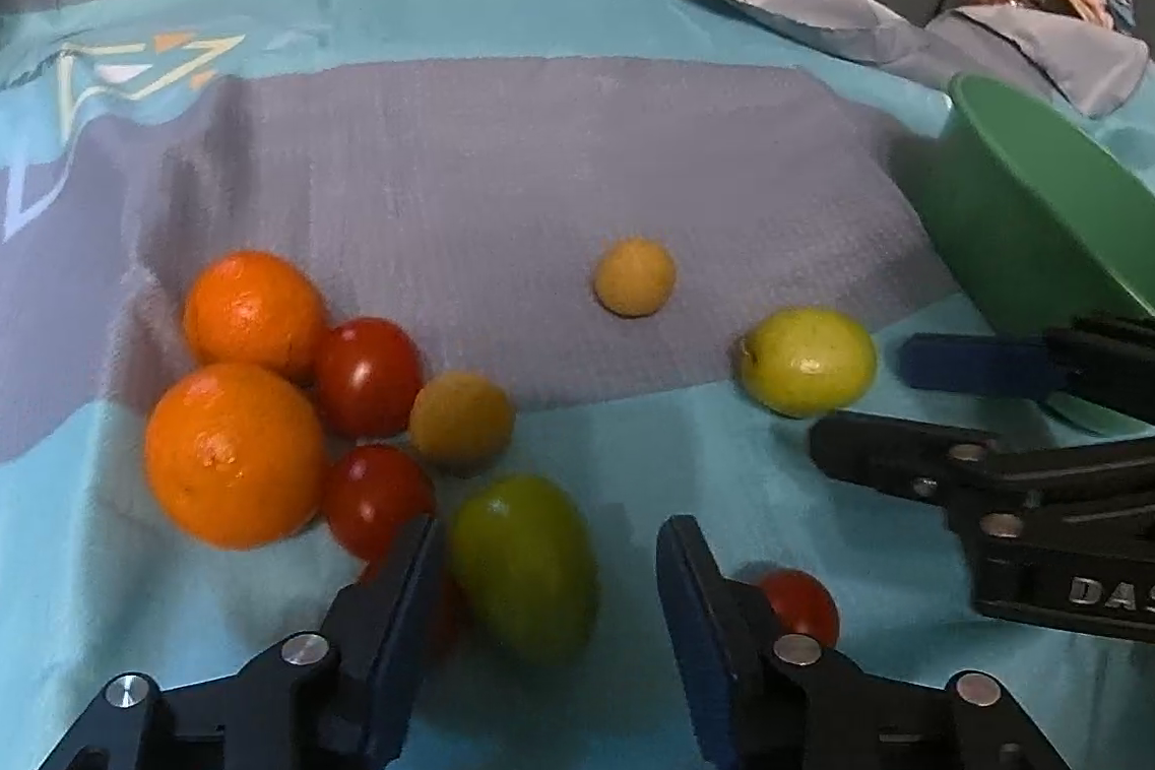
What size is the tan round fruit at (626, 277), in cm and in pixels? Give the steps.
True span ≈ 2.7 cm
Edges: (593, 277), (676, 277)
Span in pixels = 676 − 593 = 83 px
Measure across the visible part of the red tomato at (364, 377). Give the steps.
True span ≈ 2.8 cm
Edges: (315, 379), (423, 375)
Span in pixels = √((423 − 315)² + (379 − 375)²) = 108 px
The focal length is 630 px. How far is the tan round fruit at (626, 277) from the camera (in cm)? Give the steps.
Depth = focal length × true span / span in pixels = 630 × 2.7 / 83 = 20.5 cm
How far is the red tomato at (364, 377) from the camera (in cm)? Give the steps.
Depth = focal length × true span / span in pixels = 630 × 2.8 / 108 = 16.3 cm
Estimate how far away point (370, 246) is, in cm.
20.7
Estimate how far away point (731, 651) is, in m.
0.078
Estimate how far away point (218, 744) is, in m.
0.061
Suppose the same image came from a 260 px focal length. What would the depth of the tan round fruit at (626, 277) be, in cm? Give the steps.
Depth = focal length × true span / span in pixels = 260 × 2.7 / 83 = 8.5 cm
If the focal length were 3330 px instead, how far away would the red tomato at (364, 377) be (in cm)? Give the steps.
Depth = focal length × true span / span in pixels = 3330 × 2.8 / 108 = 86.3 cm
